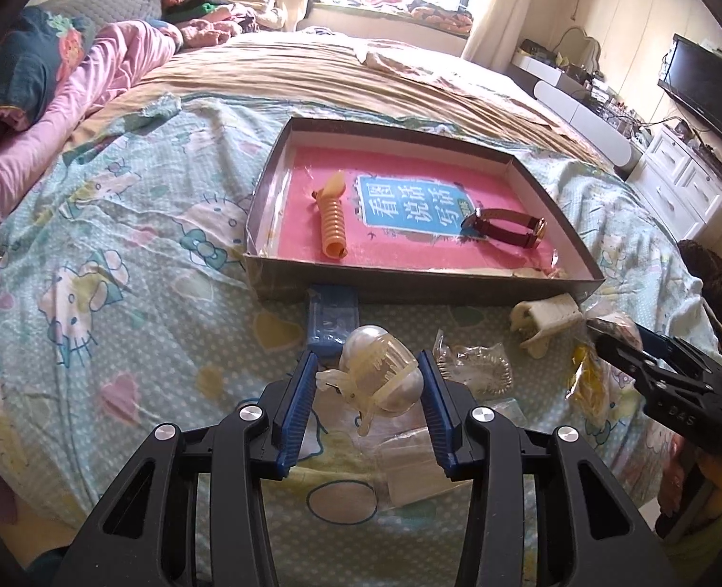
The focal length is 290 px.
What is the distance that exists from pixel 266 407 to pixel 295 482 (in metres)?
0.07

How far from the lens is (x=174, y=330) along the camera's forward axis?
15.4 centimetres

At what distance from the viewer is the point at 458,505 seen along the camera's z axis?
0.12 meters

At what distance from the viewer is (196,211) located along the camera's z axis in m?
0.22

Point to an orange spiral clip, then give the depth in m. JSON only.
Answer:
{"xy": [333, 218], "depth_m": 0.214}

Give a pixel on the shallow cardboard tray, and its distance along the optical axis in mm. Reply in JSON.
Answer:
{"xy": [404, 285], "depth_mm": 177}

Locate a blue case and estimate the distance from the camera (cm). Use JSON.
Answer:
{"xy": [330, 320], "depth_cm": 15.6}

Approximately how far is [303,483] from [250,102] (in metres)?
0.52

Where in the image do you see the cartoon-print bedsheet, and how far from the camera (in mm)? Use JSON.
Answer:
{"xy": [128, 251], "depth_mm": 183}

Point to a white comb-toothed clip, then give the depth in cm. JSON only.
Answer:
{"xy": [550, 320], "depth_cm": 16.9}

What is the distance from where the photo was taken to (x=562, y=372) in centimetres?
18.4

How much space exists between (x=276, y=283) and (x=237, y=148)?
0.21m

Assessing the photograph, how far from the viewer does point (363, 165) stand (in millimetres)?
300

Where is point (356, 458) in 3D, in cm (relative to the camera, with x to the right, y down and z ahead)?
(-0.3, 8.5, 13.5)

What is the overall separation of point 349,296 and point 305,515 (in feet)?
0.41

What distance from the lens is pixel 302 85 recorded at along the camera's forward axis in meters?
0.48

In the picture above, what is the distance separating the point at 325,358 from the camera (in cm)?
15.1

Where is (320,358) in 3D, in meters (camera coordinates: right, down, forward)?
(-0.021, 0.034, 0.150)

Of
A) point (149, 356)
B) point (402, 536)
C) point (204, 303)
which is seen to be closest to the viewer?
point (402, 536)

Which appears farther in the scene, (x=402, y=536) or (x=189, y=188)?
(x=189, y=188)

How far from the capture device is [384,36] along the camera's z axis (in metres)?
1.85

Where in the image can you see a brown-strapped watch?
(507, 227)

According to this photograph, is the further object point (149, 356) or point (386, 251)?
point (386, 251)
